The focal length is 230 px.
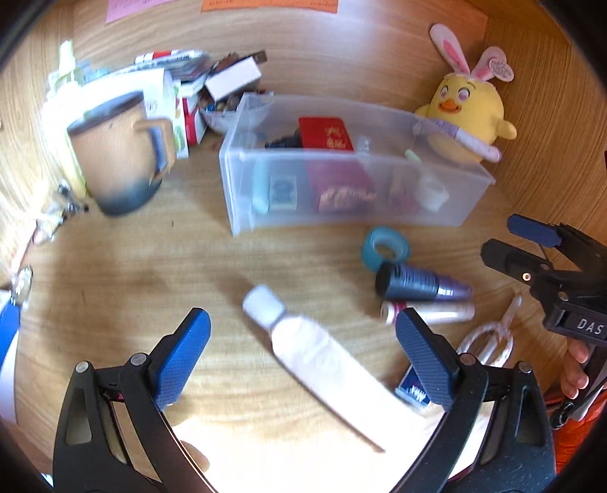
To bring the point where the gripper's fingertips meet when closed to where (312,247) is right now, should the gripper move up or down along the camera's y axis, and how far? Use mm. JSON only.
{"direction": "up", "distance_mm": 33}

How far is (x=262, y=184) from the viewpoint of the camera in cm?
15.8

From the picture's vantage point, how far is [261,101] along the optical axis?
0.789 ft

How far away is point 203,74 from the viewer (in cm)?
22.8

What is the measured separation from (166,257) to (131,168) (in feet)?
0.309

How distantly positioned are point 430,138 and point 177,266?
33.8cm

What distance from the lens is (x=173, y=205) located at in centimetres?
20.9

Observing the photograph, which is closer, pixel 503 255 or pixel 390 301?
pixel 503 255

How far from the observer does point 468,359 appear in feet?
0.199

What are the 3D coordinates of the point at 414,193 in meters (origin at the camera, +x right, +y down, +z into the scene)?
(0.095, -0.045, 0.182)

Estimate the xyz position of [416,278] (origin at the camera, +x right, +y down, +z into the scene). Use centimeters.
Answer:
(7.8, 2.3, 14.7)

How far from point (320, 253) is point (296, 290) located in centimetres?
3.9

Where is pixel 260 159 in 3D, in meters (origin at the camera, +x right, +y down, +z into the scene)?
(-0.028, -0.055, 0.140)

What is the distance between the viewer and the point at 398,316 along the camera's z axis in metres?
0.103

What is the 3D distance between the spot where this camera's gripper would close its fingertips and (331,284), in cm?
4.4

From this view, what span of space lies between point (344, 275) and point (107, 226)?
24.3 cm

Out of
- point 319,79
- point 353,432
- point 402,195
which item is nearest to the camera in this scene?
point 353,432

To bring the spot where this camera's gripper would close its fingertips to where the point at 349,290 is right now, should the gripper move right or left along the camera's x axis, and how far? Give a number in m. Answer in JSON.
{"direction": "right", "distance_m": 0.034}

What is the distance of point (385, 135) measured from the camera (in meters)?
0.291

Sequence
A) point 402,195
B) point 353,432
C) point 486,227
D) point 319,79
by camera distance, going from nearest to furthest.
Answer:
point 353,432 → point 402,195 → point 486,227 → point 319,79

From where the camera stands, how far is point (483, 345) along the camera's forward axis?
0.133m

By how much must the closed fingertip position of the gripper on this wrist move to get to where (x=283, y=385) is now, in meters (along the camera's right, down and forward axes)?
(-0.011, 0.048, -0.010)

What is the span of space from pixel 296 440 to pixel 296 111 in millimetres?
317

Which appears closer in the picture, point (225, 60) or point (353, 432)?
point (353, 432)

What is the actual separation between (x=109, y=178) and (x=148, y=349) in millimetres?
156

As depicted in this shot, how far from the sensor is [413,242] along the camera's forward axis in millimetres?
206

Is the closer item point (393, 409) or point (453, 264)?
point (393, 409)
